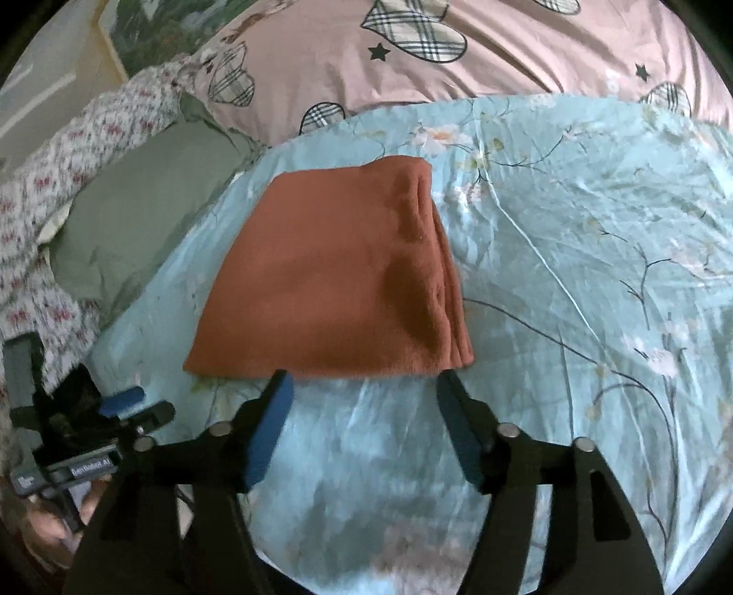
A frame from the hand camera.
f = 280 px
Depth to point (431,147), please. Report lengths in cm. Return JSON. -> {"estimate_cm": 37.9}
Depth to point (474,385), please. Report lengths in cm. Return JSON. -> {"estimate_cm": 15.2}
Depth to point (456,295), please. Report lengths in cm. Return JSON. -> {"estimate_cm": 19.0}
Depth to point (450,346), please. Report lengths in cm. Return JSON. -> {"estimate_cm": 15.3}
